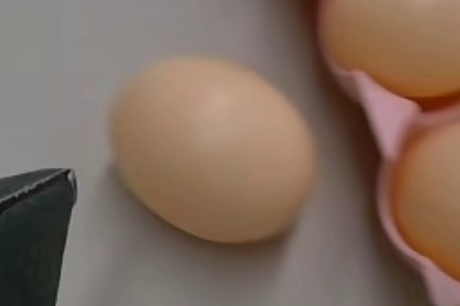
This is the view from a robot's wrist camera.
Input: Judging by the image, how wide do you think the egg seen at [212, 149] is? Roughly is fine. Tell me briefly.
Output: I'd say 2 inches.
